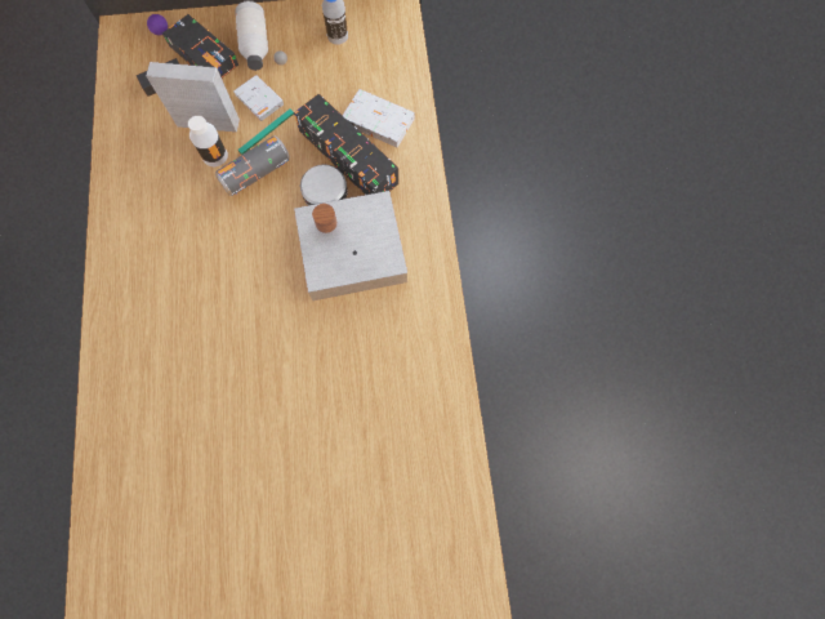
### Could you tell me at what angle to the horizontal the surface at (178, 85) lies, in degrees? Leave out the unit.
90

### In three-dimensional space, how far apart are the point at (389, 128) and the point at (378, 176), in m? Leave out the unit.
0.134

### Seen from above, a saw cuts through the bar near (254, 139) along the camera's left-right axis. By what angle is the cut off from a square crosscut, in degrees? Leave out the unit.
44

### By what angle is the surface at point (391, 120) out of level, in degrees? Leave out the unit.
0

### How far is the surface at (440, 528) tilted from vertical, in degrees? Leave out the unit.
90

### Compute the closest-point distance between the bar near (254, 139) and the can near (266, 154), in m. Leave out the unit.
0.027

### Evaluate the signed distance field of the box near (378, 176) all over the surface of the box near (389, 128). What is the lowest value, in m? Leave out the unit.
0.011

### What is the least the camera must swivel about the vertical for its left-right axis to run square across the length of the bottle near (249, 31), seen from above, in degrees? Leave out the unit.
11

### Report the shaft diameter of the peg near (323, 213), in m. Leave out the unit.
0.039

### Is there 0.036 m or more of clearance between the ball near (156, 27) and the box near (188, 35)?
Nope.

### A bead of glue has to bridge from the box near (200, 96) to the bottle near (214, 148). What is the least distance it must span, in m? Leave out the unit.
0.032

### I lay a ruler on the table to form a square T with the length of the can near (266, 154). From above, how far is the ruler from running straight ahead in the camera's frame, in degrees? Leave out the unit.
37

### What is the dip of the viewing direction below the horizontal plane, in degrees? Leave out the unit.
72

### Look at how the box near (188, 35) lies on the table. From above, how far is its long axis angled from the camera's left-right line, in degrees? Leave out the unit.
43

